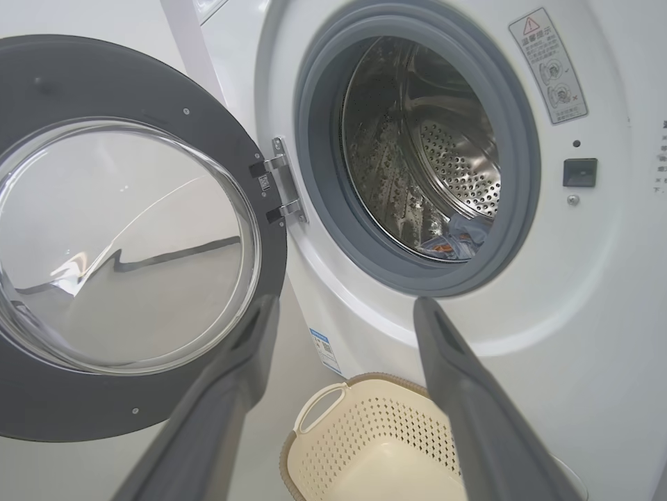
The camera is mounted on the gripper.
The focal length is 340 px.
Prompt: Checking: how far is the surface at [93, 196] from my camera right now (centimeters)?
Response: Approximately 44.6 centimeters.

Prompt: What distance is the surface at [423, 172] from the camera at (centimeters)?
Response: Approximately 81.9 centimeters.

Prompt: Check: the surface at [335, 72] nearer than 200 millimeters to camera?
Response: No.

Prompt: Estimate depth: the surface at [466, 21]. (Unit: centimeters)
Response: Approximately 28.5 centimeters.

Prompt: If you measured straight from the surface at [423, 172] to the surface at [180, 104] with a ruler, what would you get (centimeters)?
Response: Approximately 54.0 centimeters.

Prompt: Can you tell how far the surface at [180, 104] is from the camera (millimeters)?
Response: Approximately 481 millimeters.

